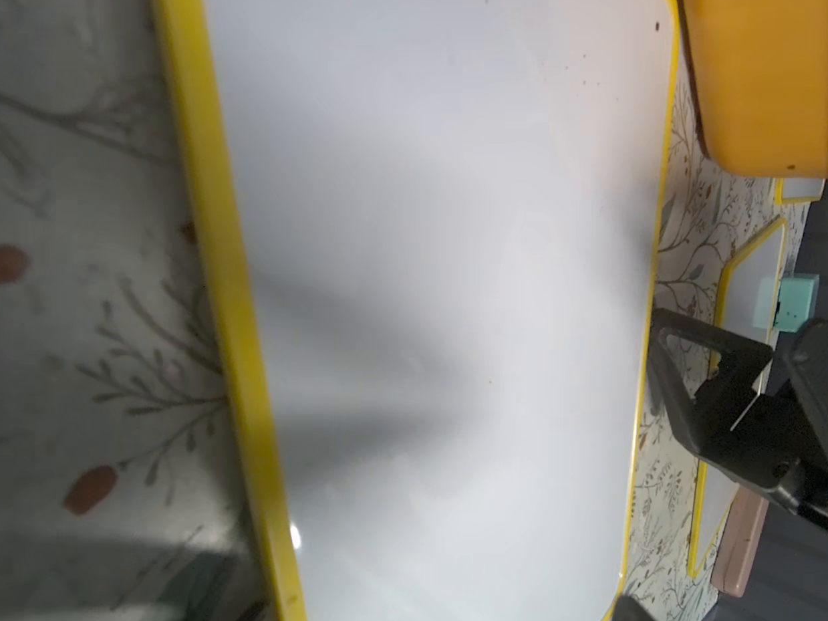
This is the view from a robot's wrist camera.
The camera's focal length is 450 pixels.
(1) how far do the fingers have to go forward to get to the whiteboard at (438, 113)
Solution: 60 mm along the approach axis.
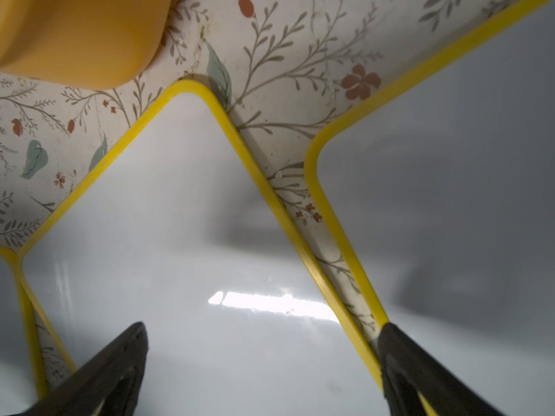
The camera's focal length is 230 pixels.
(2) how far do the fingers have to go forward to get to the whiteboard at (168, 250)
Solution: 57 mm along the approach axis.
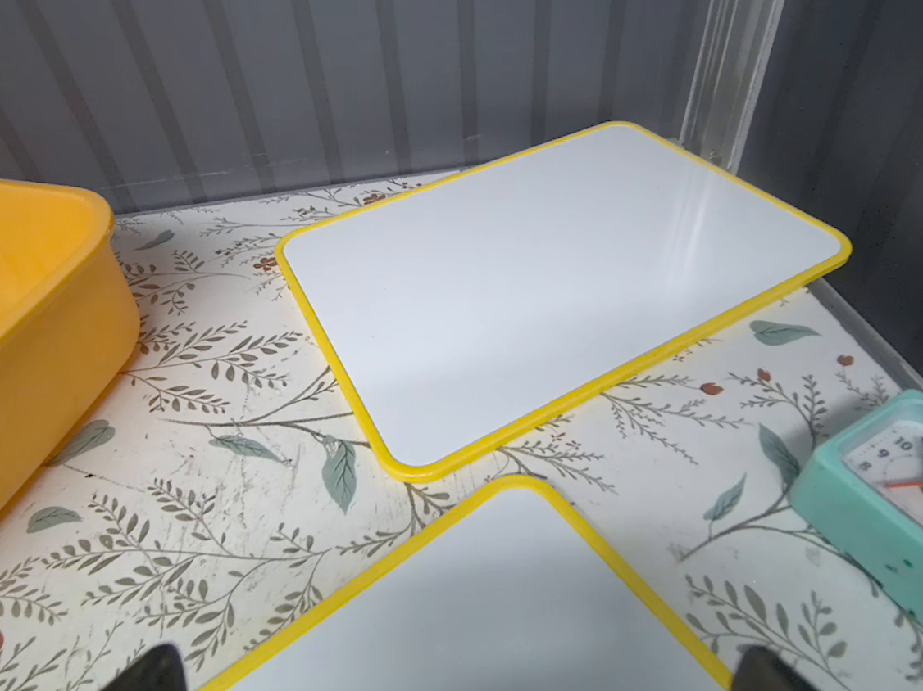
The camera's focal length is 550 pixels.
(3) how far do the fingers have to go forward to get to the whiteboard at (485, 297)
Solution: 239 mm along the approach axis.
